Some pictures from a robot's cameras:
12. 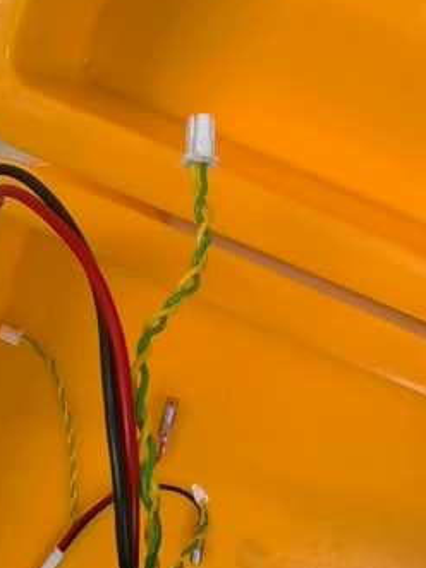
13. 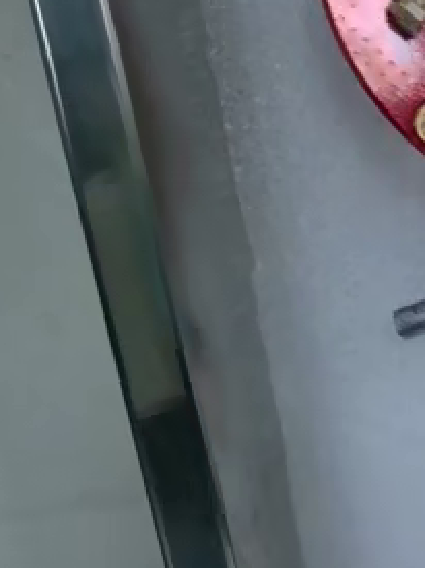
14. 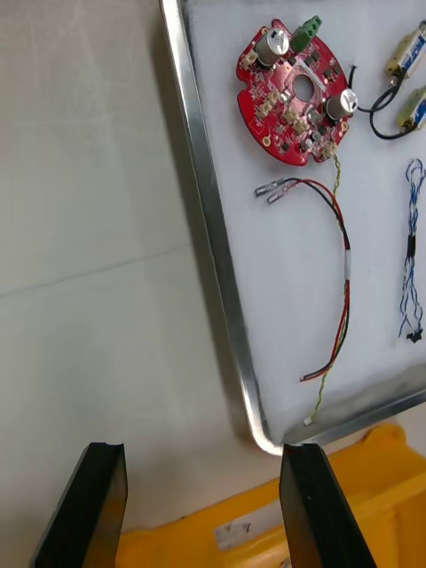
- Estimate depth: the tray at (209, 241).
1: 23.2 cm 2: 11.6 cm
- 1
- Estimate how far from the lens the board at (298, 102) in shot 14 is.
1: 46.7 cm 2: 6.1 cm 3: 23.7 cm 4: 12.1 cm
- 3
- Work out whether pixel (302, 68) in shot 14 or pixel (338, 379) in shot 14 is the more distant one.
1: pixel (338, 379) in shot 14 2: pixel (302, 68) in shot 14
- 1
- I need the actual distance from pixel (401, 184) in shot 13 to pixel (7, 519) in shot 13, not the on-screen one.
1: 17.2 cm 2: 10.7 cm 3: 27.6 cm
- 2
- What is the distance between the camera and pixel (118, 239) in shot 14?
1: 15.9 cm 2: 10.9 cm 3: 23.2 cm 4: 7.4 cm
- 3
